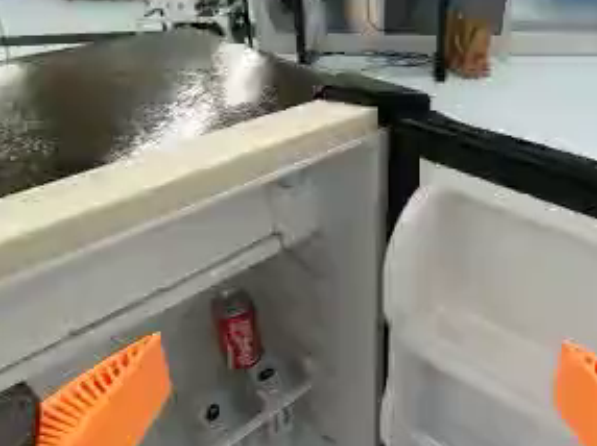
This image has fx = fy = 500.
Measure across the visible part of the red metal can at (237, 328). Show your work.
Actual span ≈ 11.3 cm
Endpoints: (230, 291), (245, 369)
Span in pixels = √((245 - 230)² + (369 - 291)²) = 79 px
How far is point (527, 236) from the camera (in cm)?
37.1
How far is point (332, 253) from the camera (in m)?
0.55
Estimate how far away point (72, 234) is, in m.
0.28
